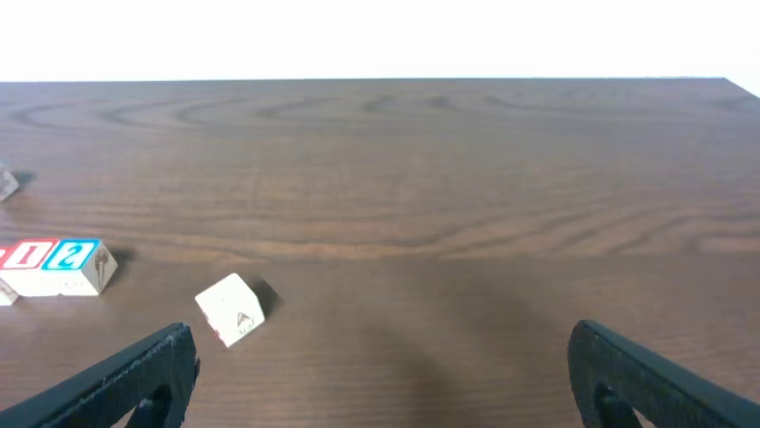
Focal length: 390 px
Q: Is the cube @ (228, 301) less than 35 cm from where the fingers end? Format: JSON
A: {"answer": true}
